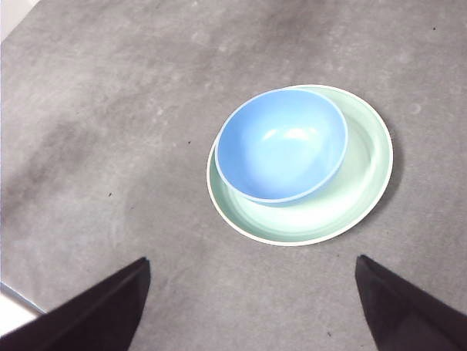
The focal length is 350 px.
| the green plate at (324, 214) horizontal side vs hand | right |
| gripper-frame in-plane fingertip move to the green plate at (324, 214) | right 0.074 metres, then down 0.086 metres |
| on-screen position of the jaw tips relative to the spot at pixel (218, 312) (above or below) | above |
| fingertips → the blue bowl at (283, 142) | 0.305 metres |
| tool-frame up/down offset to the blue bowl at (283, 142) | down 0.032 metres |
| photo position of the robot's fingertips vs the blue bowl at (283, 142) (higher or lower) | lower |
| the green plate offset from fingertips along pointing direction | 0.218 metres |
